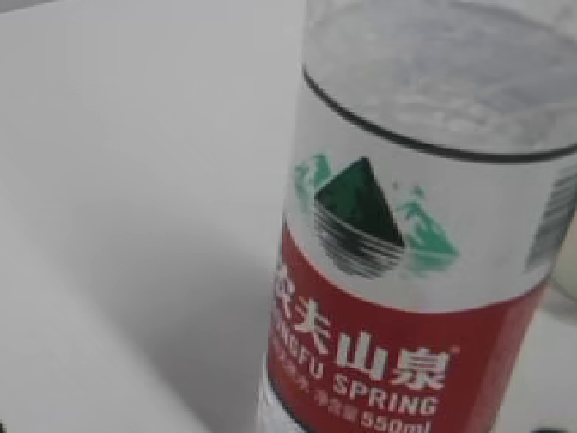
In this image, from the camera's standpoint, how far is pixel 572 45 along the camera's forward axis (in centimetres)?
14.1

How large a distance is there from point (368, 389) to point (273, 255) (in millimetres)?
129

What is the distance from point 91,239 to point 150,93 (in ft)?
0.370

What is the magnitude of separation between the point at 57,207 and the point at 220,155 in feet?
0.242

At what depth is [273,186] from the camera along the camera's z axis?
13.42 inches

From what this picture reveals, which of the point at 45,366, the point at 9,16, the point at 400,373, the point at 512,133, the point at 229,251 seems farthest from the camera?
the point at 9,16

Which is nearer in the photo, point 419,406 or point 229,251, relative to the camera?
point 419,406

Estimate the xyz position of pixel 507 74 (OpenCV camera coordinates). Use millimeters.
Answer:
(36, -23, 141)

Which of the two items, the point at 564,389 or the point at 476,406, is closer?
the point at 476,406

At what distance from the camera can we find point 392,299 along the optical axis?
165mm

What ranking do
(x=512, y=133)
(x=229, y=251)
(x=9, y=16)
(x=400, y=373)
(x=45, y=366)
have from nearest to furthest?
(x=512, y=133)
(x=400, y=373)
(x=45, y=366)
(x=229, y=251)
(x=9, y=16)

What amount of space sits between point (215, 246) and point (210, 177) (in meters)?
0.044

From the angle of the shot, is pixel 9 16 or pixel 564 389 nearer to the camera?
pixel 564 389

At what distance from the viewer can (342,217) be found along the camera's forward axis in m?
0.162

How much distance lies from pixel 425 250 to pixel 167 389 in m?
0.120

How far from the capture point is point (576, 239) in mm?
304

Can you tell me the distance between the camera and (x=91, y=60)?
416 mm

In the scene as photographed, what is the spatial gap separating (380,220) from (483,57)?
0.113 ft

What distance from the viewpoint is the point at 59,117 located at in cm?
37.1

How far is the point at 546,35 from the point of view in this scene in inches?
5.50

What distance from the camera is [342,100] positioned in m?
0.152

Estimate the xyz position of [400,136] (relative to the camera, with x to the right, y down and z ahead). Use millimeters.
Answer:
(19, -14, 147)

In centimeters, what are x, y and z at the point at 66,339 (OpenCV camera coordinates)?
(-7.0, 3.9, 26.3)
